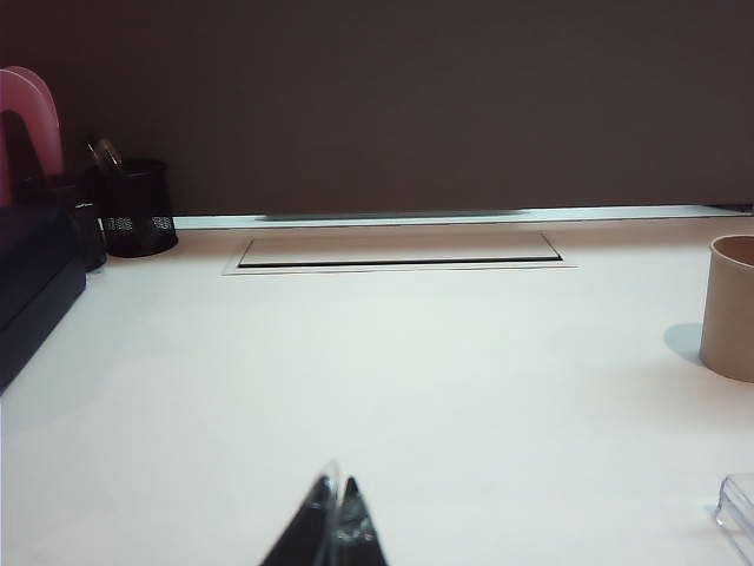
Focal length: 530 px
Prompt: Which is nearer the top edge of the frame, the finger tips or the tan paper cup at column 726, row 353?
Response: The tan paper cup at column 726, row 353.

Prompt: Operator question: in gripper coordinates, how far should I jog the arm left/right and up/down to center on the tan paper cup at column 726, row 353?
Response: Right 26 centimeters, down 16 centimeters.

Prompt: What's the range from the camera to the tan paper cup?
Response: Roughly 40 centimeters.

